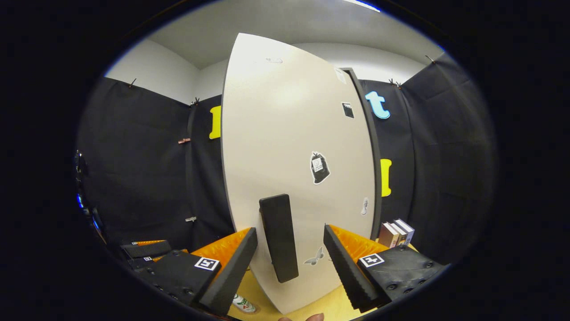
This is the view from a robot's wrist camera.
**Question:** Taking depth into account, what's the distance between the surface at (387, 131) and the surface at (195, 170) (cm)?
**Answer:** 136.0 centimeters

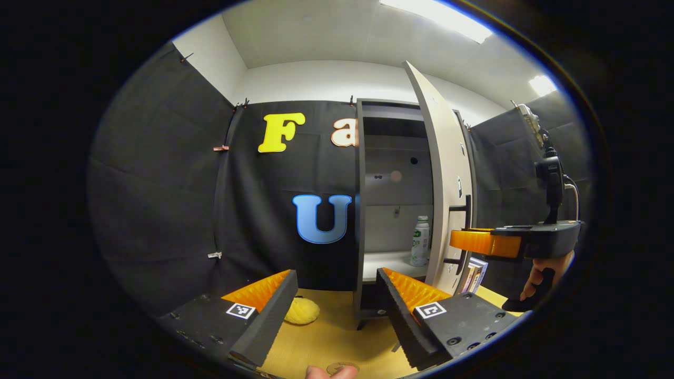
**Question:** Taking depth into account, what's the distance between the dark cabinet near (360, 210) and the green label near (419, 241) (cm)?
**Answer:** 26.4 centimeters

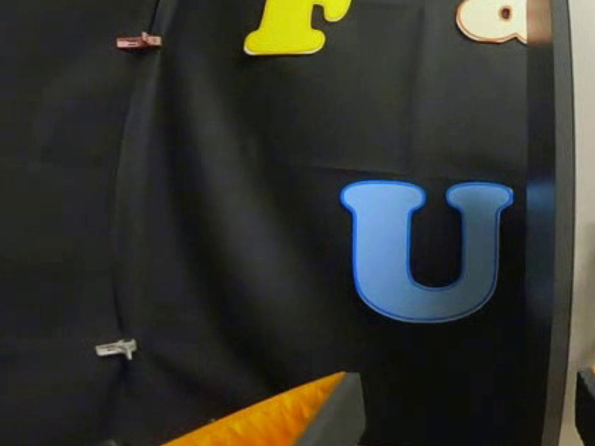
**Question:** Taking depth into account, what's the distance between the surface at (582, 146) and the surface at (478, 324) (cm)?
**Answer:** 54.1 centimeters

